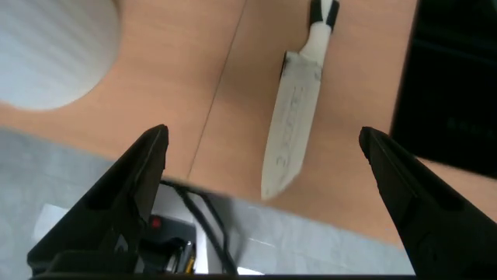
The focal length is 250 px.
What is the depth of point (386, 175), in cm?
10.8
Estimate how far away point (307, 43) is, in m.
0.284
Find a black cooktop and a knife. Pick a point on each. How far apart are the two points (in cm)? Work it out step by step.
Black cooktop: at (444, 127), depth: about 29.0 cm
Knife: at (303, 63), depth: about 27.4 cm
Difference across the image: about 18.2 cm
Depth difference = 29.0 - 27.4 = 1.6 cm
Total distance = sqrt(difference across the image^2 + depth difference^2) = sqrt(18.2^2 + 1.6^2) = 18.3 cm
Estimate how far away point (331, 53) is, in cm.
30.3
